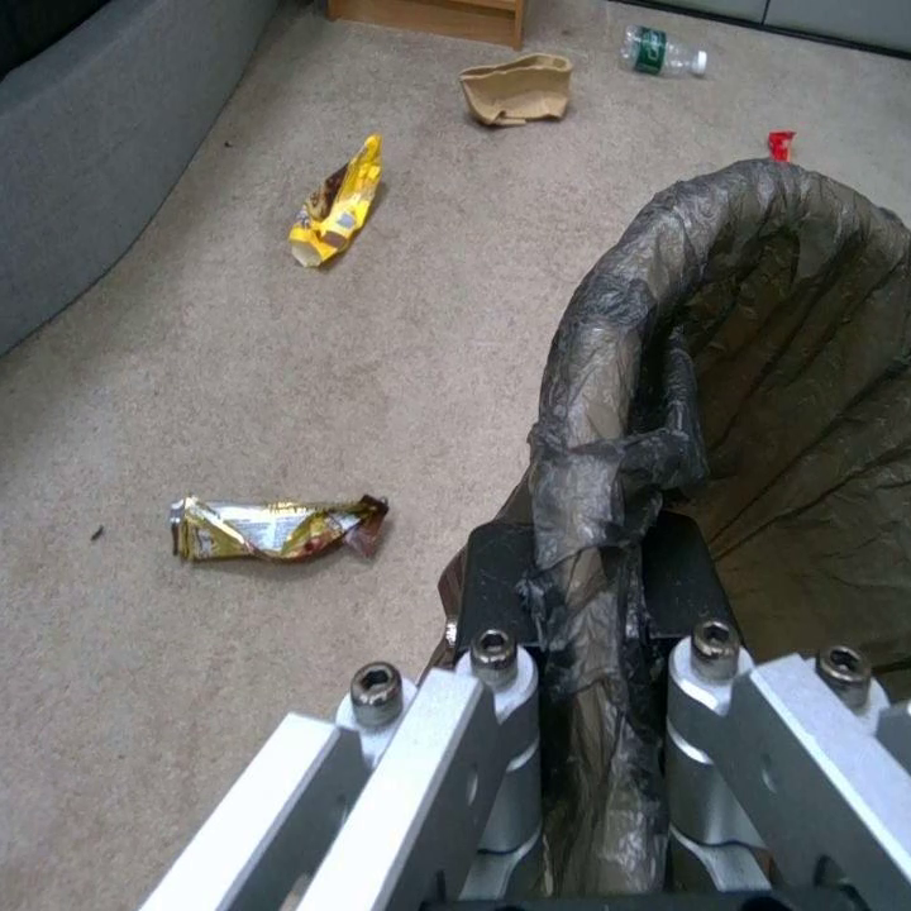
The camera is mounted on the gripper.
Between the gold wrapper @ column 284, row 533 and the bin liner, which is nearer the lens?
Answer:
the bin liner
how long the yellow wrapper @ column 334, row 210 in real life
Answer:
approximately 6.2 in
